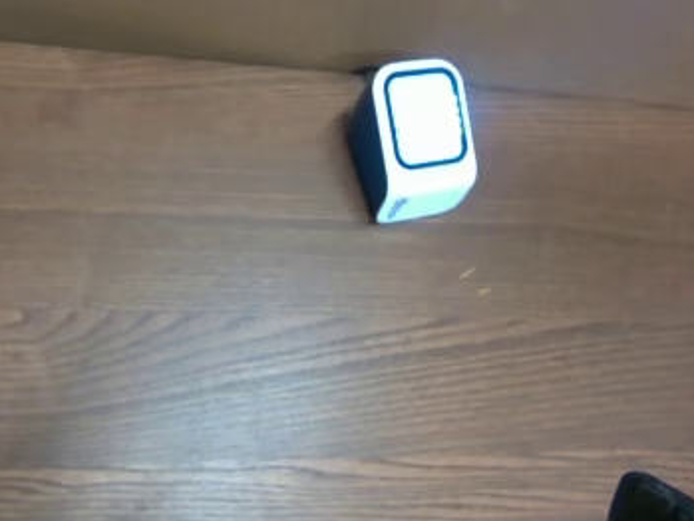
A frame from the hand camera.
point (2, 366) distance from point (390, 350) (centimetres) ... 32.0
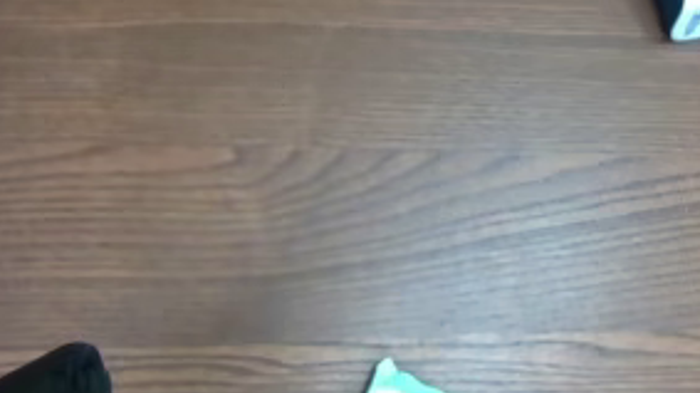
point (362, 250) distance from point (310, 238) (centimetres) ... 3.4
